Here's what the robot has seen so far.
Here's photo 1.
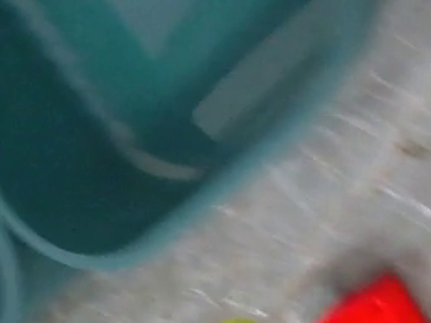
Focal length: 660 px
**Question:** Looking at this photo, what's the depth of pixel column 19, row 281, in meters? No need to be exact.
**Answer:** 0.25 m

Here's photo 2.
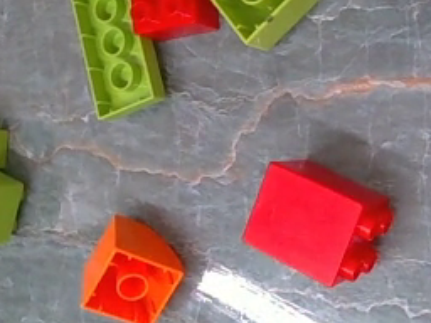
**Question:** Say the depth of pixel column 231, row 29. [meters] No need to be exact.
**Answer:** 0.28 m

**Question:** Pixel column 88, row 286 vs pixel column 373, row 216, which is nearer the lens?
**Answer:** pixel column 373, row 216

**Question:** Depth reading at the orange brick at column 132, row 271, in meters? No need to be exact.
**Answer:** 0.28 m

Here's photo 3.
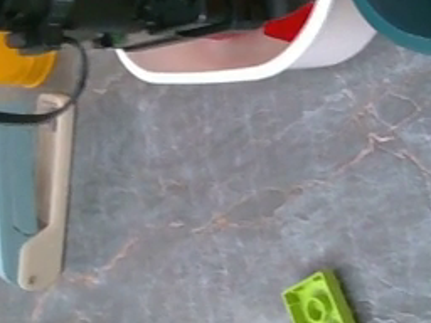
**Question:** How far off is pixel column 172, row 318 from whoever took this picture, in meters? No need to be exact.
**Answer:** 0.45 m

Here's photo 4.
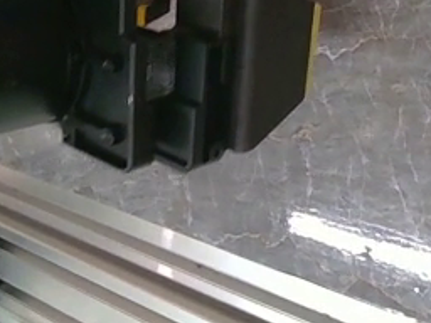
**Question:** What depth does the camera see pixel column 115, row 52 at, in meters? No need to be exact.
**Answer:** 0.19 m

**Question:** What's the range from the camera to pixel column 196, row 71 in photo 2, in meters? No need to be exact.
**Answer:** 0.29 m

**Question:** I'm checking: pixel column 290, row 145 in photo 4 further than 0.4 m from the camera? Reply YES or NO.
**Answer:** NO

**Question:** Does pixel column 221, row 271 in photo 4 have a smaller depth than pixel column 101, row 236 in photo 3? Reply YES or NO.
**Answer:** YES

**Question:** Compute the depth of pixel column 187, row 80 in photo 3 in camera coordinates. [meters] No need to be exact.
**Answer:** 0.33 m

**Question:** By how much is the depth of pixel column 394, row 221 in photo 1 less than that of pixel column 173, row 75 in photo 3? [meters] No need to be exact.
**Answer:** 0.09 m

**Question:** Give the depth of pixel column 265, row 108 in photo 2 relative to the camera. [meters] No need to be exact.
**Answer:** 0.27 m

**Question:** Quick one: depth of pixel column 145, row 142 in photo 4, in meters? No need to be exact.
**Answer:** 0.20 m

